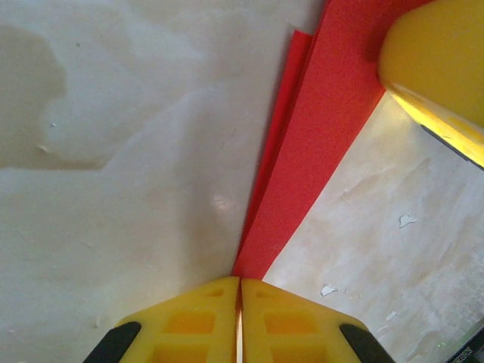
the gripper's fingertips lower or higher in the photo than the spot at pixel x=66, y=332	higher
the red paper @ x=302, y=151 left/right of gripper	right
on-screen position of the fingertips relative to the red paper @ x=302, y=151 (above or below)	below
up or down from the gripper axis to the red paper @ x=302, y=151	up
